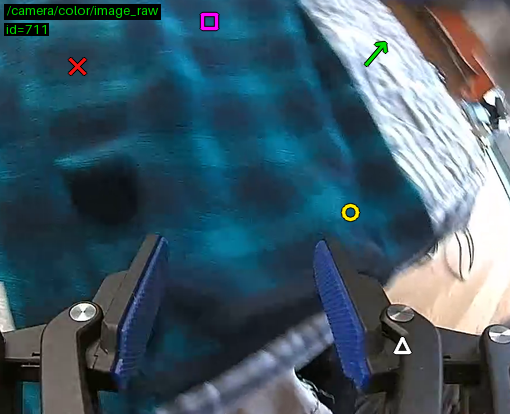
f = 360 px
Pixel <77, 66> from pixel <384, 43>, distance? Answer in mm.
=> My estimate is 350 mm.
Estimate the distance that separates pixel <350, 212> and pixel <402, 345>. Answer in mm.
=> Roughly 179 mm in a straight line.
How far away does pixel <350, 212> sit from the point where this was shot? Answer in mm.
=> The camera is 248 mm from pixel <350, 212>.
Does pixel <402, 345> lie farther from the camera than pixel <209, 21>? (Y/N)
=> N
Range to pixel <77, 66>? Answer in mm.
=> Around 185 mm.
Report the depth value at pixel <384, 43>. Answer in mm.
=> 380 mm from the camera.
